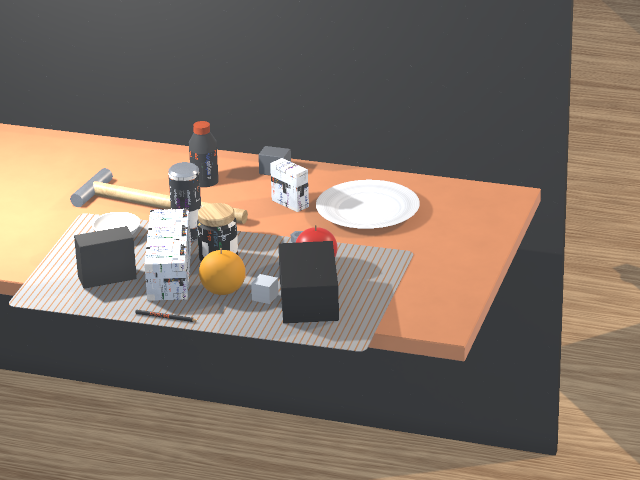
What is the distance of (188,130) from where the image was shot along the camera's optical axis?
13.646 ft

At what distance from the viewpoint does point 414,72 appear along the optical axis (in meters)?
3.943

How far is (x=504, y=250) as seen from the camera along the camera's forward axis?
3577mm

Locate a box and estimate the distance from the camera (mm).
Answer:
[308,282], 3364 mm

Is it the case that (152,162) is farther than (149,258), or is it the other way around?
(152,162)

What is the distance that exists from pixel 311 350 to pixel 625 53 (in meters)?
2.053

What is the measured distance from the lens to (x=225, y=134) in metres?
4.137

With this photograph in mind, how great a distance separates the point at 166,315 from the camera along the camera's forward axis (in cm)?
340.2

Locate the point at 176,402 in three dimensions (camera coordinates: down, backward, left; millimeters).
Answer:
(349, -4471, 308)

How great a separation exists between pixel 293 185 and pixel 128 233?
35.1 cm

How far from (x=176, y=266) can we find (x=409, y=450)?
1.038m

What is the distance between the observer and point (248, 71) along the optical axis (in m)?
4.052

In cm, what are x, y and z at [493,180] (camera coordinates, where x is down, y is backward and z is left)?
(-11.4, -400.1, -33.3)

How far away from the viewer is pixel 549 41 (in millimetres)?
3827

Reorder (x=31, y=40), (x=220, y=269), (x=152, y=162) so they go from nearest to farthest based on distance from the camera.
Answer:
(x=220, y=269) < (x=152, y=162) < (x=31, y=40)

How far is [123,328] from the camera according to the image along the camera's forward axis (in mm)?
4447

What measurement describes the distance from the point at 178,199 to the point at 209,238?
11.1cm

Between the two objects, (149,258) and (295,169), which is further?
(295,169)
